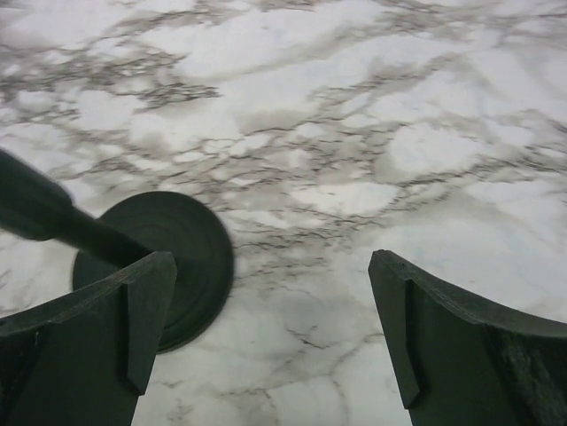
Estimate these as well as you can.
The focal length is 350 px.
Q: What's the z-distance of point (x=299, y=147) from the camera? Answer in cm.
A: That's 26.6 cm.
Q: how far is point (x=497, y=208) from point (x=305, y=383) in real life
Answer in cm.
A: It comes to 17.4 cm.
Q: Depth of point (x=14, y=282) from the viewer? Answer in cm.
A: Approximately 24.5 cm.
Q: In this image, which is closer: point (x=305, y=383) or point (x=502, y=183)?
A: Point (x=305, y=383) is closer.
